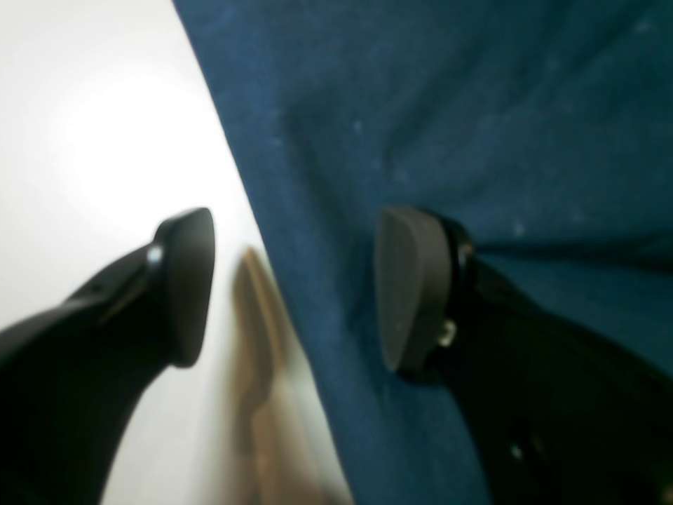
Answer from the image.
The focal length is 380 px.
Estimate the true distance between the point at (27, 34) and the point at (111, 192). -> About 78 mm
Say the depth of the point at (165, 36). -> About 139 mm
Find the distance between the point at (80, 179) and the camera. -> About 128 mm
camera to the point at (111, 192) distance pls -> About 128 mm
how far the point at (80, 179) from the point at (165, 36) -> About 63 mm
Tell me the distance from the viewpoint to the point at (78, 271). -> About 124 mm
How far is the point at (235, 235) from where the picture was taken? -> About 128 mm
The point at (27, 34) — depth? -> About 138 mm
